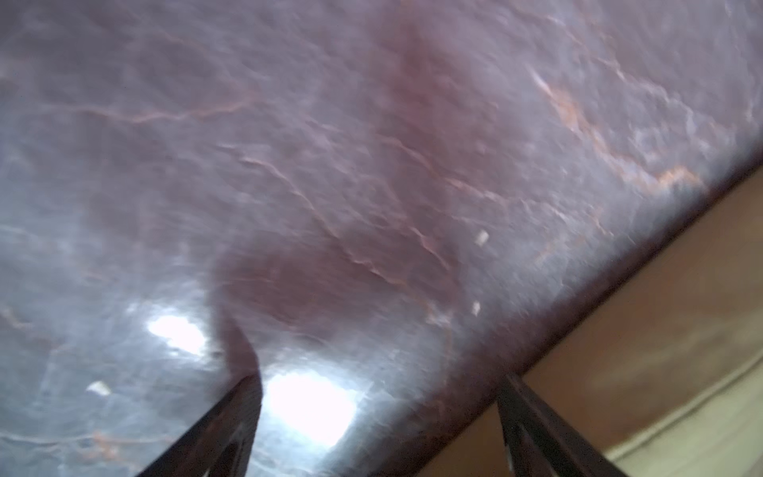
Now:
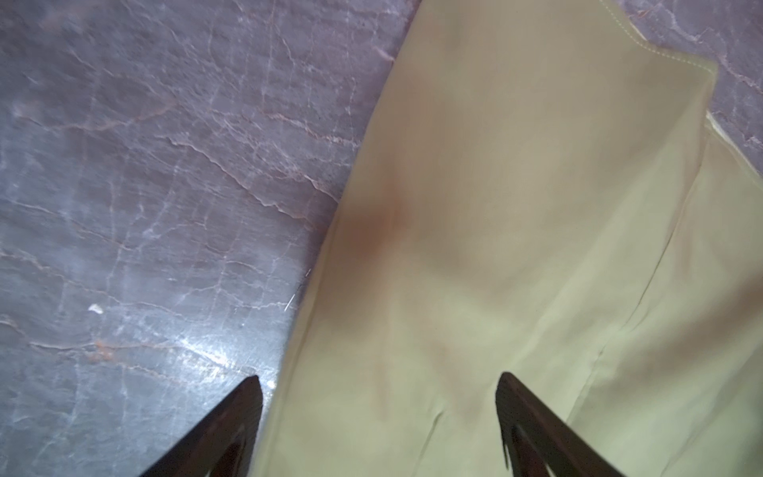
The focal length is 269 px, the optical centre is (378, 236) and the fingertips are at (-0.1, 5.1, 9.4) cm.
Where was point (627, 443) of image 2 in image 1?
out of view
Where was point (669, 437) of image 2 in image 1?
out of view
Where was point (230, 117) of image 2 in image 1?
[331, 132]
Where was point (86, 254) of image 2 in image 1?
[92, 309]
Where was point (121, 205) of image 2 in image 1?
[154, 241]
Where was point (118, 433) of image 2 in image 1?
out of view
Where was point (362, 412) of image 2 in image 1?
out of view
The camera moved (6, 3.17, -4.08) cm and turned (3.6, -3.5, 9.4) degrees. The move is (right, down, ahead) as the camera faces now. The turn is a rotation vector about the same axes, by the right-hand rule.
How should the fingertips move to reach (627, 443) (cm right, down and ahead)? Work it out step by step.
In image 1: out of view, so can't triangulate
Estimated depth ≈ 18.4 cm
Right of the camera ≈ 17.1 cm
Down from the camera ≈ 13.3 cm
Offset = (right, down, depth) - fingertips = (17.1, 13.3, 18.4) - (-0.1, 5.1, 9.4) = (17.2, 8.2, 9.0) cm
Is that point where the fingertips would close? no
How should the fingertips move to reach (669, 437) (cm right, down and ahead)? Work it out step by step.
In image 1: out of view, so can't triangulate
Estimated depth ≈ 19.2 cm
Right of the camera ≈ 20.8 cm
Down from the camera ≈ 13.5 cm
Offset = (right, down, depth) - fingertips = (20.8, 13.5, 19.2) - (-0.1, 5.1, 9.4) = (20.9, 8.4, 9.8) cm
Is that point where the fingertips would close? no
